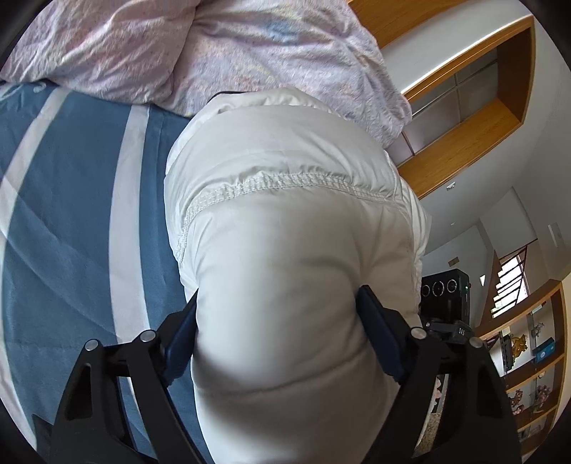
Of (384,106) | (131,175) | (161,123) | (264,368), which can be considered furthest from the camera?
(384,106)

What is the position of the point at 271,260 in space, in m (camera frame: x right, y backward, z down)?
(-0.005, -0.087, 0.011)

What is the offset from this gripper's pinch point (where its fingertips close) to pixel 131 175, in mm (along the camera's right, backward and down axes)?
(-157, -50, -93)

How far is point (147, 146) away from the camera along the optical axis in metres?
0.210

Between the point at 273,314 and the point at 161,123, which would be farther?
the point at 161,123

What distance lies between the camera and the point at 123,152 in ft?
0.594

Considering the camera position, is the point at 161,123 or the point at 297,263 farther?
the point at 161,123

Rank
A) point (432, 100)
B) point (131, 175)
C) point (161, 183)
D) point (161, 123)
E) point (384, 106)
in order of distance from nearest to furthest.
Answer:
1. point (131, 175)
2. point (161, 183)
3. point (161, 123)
4. point (384, 106)
5. point (432, 100)

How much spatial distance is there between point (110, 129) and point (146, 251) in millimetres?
159

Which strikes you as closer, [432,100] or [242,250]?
[242,250]

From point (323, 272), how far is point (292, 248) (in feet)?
0.057

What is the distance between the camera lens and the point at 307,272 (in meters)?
0.089

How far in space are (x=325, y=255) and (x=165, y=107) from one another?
312 millimetres

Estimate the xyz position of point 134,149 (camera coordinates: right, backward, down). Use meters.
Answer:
(-0.169, -0.194, -0.093)

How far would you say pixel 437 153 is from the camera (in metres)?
1.233

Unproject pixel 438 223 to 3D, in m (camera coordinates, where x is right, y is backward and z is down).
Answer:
(1.783, -2.114, -0.102)

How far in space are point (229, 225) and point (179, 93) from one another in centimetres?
27.7

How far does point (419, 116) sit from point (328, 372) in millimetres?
1478

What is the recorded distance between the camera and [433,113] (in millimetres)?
1019

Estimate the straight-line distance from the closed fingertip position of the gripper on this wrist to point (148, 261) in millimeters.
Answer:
120

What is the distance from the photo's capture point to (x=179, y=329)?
7.6 centimetres

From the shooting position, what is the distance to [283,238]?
0.091 meters

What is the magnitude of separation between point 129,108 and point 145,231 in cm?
18.7

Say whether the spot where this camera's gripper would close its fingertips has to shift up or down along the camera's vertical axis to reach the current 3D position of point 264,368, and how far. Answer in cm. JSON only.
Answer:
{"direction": "down", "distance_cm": 1.8}

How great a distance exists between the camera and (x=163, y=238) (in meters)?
0.181

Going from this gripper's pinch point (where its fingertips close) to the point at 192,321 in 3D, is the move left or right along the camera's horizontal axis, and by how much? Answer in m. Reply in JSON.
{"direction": "left", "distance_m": 0.041}

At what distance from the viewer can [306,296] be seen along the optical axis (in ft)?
0.283
